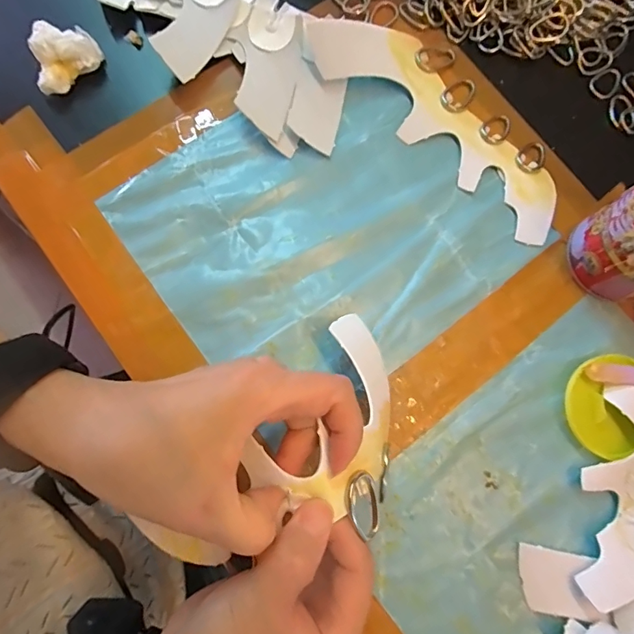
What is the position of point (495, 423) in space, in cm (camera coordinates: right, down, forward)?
(11.5, 6.8, 28.5)

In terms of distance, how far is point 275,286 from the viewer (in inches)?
11.67

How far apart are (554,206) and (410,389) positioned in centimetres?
16.6

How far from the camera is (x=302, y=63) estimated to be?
1.061ft

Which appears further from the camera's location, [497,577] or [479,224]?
[479,224]

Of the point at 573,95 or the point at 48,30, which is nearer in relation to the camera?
the point at 48,30

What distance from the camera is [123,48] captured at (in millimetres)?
333

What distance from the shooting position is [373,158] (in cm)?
32.1

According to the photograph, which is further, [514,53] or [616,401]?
[514,53]

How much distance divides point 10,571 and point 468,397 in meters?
0.295

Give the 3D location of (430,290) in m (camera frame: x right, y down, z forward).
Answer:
(0.077, -0.018, 0.301)

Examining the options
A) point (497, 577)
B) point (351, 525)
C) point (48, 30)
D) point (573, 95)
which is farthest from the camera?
point (573, 95)

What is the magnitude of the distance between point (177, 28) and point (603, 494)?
1.389 ft

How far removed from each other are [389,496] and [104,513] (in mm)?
224

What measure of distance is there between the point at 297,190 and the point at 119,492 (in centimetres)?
22.0

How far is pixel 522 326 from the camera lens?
0.984 feet

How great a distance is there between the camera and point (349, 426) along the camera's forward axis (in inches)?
7.63

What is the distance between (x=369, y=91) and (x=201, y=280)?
185 mm

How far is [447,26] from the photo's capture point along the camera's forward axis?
0.344 m

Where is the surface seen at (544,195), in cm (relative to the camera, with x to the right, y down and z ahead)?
(16.2, -8.6, 31.6)

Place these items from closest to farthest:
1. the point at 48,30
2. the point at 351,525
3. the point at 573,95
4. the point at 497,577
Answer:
the point at 351,525
the point at 497,577
the point at 48,30
the point at 573,95

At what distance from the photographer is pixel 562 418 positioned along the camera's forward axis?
0.287m

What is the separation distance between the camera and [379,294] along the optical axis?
0.299 metres
